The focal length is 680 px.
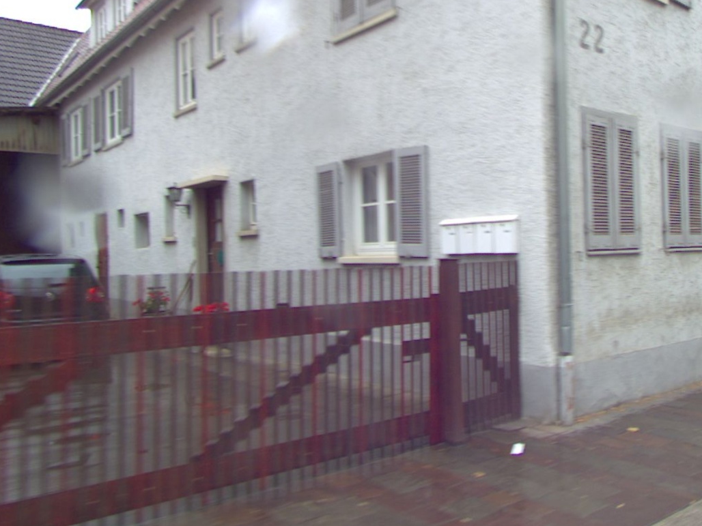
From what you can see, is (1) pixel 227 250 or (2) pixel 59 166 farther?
(2) pixel 59 166

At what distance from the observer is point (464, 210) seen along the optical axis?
630 centimetres

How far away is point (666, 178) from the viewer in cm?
656

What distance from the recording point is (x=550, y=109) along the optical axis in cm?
545

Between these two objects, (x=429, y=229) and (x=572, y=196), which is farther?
(x=429, y=229)

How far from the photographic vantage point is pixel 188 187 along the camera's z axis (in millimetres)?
11809

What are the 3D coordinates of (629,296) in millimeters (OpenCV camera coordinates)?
(2609, 300, 6149)

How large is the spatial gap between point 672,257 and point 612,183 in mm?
1261

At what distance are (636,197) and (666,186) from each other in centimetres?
58

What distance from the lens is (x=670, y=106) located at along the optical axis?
21.7ft

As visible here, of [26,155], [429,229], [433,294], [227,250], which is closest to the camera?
[433,294]

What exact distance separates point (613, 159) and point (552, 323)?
1.65m

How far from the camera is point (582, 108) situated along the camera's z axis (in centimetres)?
571

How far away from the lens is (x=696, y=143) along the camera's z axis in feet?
22.7

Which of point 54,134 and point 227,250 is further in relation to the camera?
point 54,134

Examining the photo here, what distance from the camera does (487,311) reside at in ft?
17.6

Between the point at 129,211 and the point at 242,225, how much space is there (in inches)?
201

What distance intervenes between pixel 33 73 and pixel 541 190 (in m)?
24.0

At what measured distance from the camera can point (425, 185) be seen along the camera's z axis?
6696mm

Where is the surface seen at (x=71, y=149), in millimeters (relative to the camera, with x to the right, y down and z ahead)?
(-7280, -2894, 18384)

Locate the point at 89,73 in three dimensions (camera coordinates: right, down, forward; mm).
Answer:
(-5957, -4208, 15974)

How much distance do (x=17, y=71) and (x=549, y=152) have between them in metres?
24.0

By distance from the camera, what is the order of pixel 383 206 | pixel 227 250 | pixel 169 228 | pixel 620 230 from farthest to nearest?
pixel 169 228
pixel 227 250
pixel 383 206
pixel 620 230
